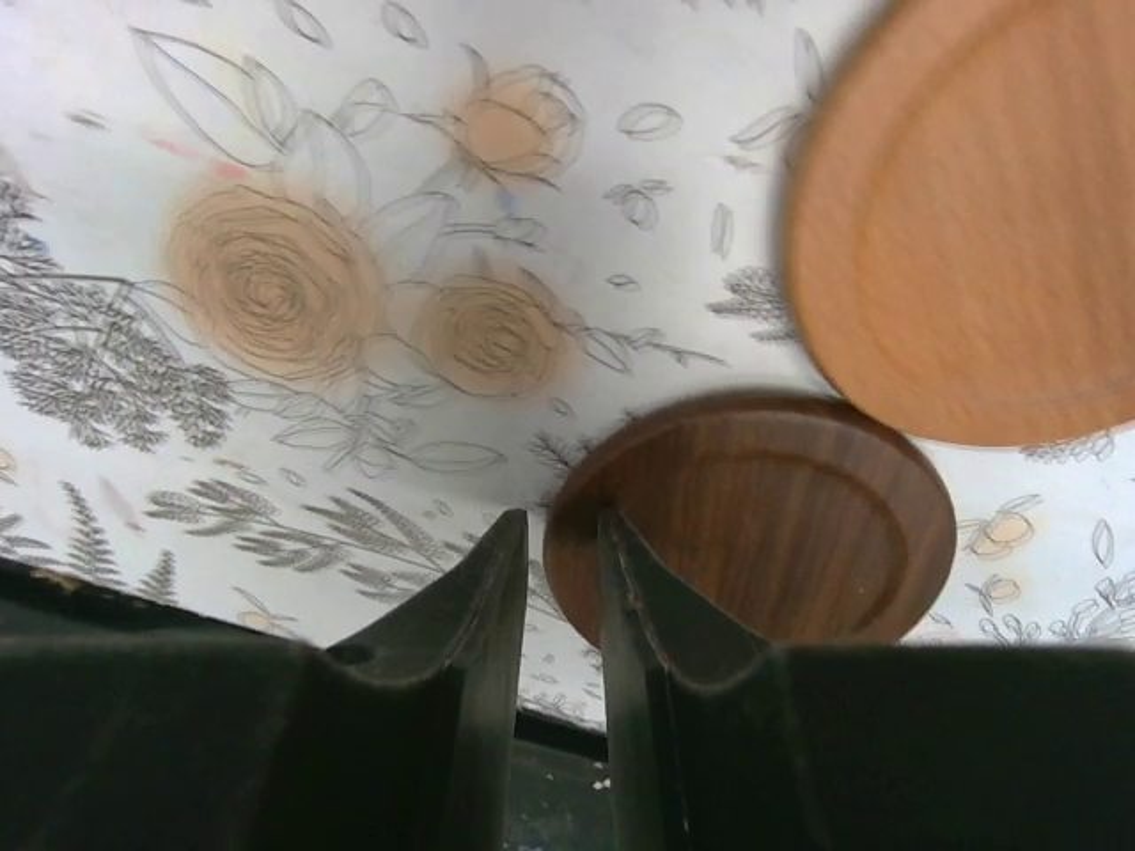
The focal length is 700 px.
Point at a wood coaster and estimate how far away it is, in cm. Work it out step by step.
Position in the image: (793, 509)
Edges: (548, 520), (952, 516)
Size in the image = sqrt((952 - 548)^2 + (520 - 516)^2) = 404 px
Real size ≈ 8.6 cm
Depth = focal length * real size / size in the image = 700 * 8.6 / 404 = 14.9 cm
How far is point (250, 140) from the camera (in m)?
0.115
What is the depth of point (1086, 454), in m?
0.139
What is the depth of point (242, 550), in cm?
17.5
